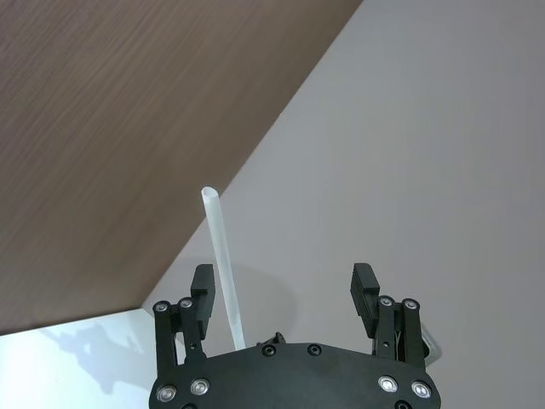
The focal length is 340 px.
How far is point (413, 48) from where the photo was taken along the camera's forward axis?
28.83 inches

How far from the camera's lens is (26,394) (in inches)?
16.12

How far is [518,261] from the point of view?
61.9 cm

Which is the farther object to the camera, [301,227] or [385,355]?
[301,227]

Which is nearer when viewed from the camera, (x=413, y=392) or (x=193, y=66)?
(x=413, y=392)

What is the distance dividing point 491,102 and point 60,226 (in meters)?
0.799

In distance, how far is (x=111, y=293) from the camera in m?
0.653

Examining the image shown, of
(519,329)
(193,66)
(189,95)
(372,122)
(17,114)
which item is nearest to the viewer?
(17,114)

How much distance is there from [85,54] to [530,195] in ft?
2.467

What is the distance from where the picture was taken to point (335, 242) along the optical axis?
716 millimetres

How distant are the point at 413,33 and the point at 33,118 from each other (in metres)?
0.747

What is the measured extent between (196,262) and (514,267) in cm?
65.8

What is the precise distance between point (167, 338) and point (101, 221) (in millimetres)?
413

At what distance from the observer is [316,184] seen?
0.746 metres

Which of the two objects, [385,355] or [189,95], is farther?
[189,95]

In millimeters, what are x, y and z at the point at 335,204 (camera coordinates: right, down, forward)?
(139, -3, 727)

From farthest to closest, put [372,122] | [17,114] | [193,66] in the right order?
[372,122]
[193,66]
[17,114]

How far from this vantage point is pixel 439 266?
0.654 m

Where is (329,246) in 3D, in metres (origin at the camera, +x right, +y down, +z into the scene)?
(0.125, 0.086, 0.718)

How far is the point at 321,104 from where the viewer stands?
2.526ft

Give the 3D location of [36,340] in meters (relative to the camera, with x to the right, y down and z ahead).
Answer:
(-0.353, 0.201, 0.497)

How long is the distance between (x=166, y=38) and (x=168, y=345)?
375 millimetres

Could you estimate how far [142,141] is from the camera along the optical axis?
1.553 feet
